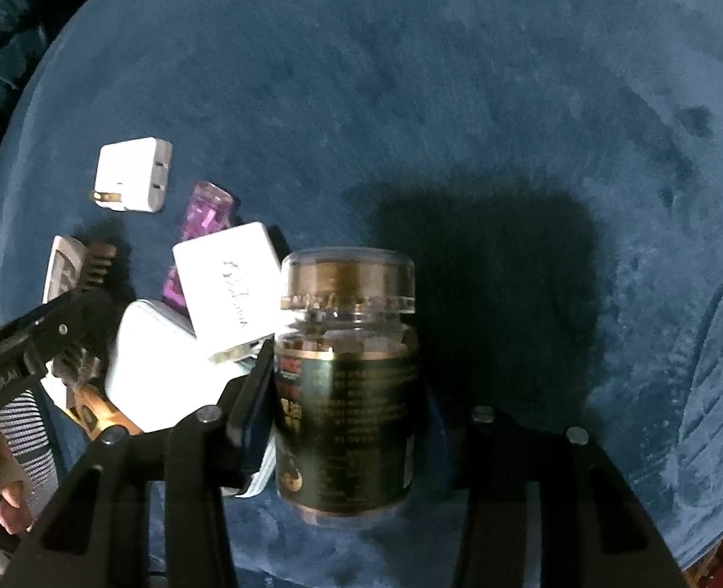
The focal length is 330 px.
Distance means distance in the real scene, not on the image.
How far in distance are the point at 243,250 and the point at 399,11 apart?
13.6cm

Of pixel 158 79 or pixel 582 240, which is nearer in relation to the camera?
pixel 582 240

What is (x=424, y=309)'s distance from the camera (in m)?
0.123

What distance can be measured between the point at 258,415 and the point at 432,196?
0.096m

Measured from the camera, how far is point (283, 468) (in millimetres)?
89

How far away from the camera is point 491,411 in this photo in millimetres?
83

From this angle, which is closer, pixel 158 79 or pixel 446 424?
pixel 446 424

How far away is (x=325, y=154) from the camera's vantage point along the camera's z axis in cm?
13.0

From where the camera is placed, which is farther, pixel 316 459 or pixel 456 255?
pixel 456 255

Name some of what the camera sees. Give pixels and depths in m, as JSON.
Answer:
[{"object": "dark supplement bottle", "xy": [348, 387], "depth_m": 0.087}, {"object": "purple lighter", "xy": [208, 211], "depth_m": 0.139}, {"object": "rounded white power bank", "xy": [156, 365], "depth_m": 0.130}, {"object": "white charger block", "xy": [229, 282], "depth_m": 0.120}]

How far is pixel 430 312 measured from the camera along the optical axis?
0.401 feet

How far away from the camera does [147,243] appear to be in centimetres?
16.0

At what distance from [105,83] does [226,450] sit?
0.300 meters

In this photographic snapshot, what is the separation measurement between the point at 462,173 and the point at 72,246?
0.256 meters

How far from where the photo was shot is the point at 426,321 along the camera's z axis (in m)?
0.123

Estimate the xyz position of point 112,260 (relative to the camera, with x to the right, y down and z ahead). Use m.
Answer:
(-0.158, -0.019, 0.168)

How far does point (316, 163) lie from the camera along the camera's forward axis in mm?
131

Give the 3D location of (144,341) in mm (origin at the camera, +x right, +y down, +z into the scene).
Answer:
(-101, 24, 131)
